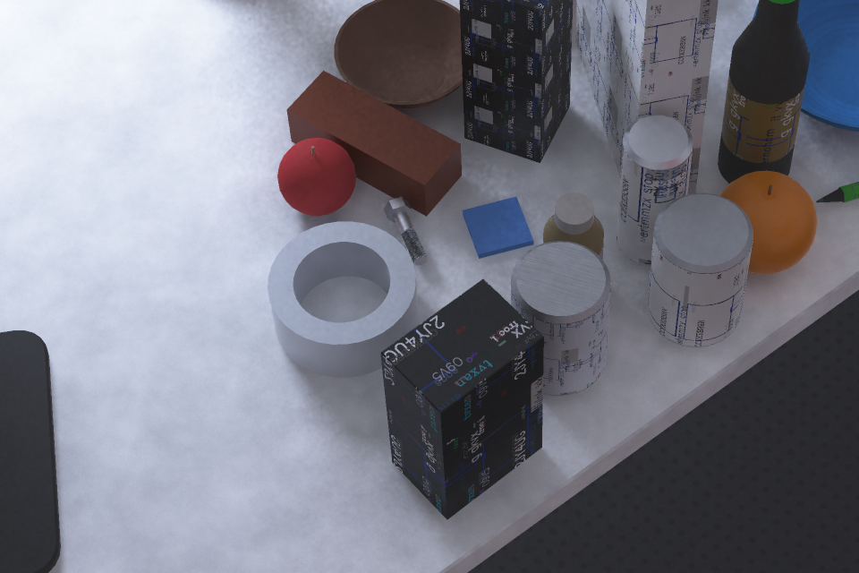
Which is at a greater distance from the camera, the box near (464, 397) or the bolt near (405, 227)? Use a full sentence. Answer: Between the box near (464, 397) and the bolt near (405, 227), the one lying at greater depth is the bolt.
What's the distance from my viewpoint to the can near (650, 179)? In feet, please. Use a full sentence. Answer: The can near (650, 179) has a depth from the camera of 5.1 ft.
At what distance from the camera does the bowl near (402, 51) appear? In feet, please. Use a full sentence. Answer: The image puts the bowl near (402, 51) at a depth of 5.8 ft.
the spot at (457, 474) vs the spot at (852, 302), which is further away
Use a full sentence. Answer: Of the spot at (457, 474) and the spot at (852, 302), the one farther from the camera is the spot at (852, 302).
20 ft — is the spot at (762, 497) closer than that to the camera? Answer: Yes
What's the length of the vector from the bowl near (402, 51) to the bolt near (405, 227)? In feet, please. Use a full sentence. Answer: The estimated distance from the bolt near (405, 227) to the bowl near (402, 51) is 0.6 ft.
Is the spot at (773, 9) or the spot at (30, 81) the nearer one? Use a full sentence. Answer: Comparing how far the spot at (773, 9) and the spot at (30, 81) are from the camera, the nearer is the spot at (773, 9).
